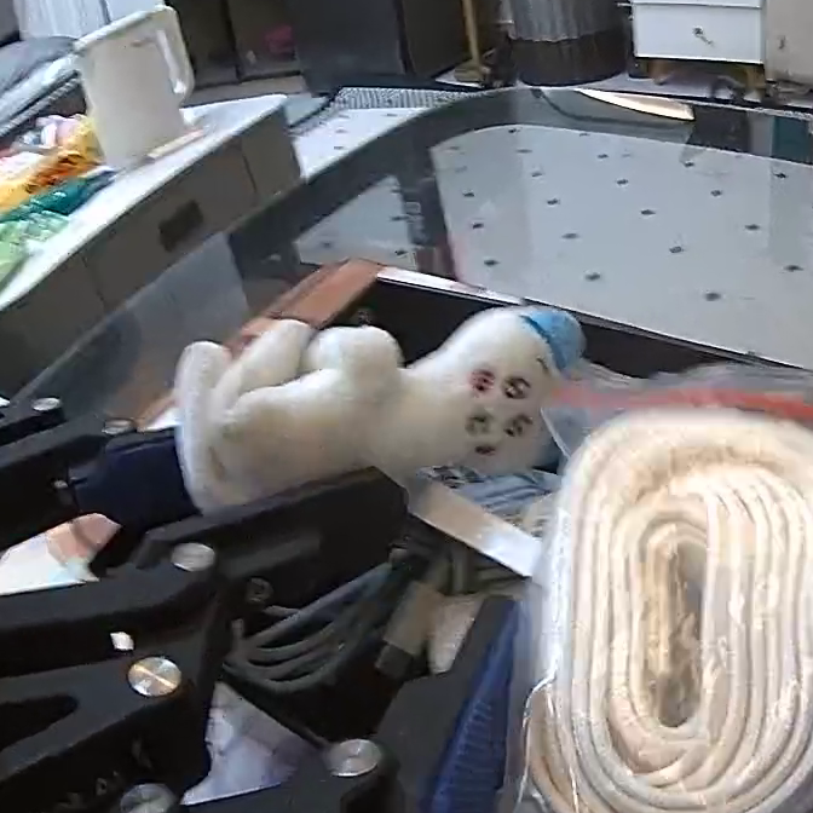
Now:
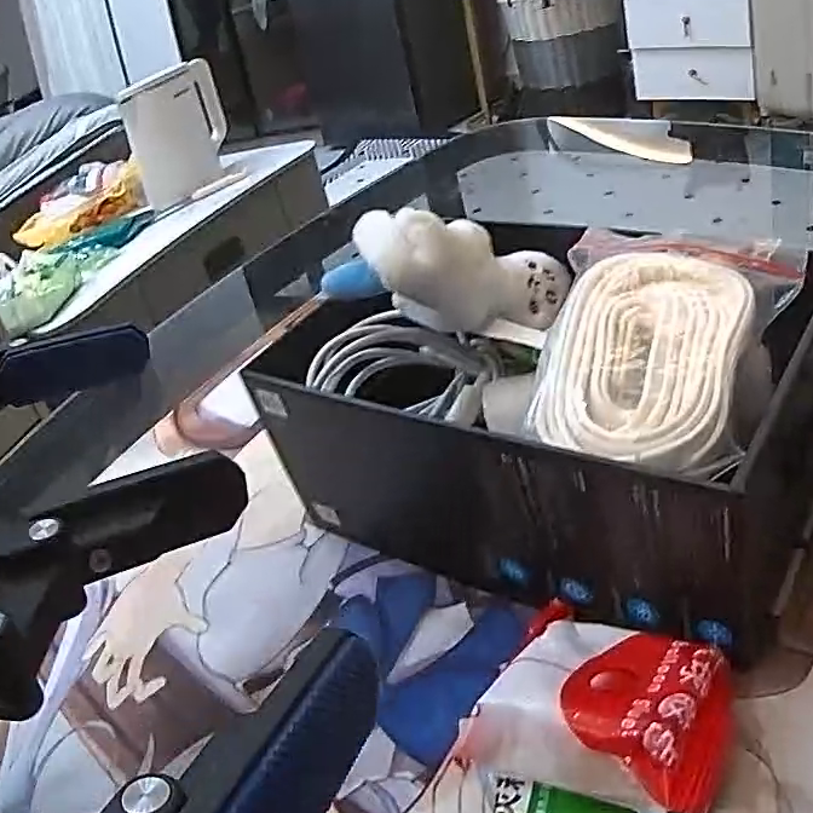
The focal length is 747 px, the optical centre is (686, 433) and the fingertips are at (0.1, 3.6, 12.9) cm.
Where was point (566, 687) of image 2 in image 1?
out of view
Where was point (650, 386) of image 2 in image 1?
[711, 677]
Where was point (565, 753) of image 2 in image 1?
out of view
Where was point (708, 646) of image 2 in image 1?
out of view
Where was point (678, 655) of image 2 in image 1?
out of view
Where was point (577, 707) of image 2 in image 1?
out of view
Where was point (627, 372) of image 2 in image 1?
[671, 650]
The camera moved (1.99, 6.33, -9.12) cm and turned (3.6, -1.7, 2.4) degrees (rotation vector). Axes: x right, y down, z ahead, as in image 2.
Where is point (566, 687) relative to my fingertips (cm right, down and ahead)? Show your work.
Match in image 1: out of view, so can't triangulate
Depth by eye ≈ 17.3 cm
Right of the camera ≈ -2.9 cm
Down from the camera ≈ 6.2 cm
From the fingertips = (right, down, depth) - fingertips = (-2.9, 6.2, 17.3) - (0.1, 3.6, 12.9) = (-3.0, 2.6, 4.4) cm
Between the fingers? no
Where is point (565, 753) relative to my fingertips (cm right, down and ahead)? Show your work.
Match in image 1: out of view, so can't triangulate
Depth by eye ≈ 16.2 cm
Right of the camera ≈ -2.8 cm
Down from the camera ≈ 7.5 cm
From the fingertips = (right, down, depth) - fingertips = (-2.8, 7.5, 16.2) - (0.1, 3.6, 12.9) = (-2.9, 3.9, 3.3) cm
Between the fingers? no
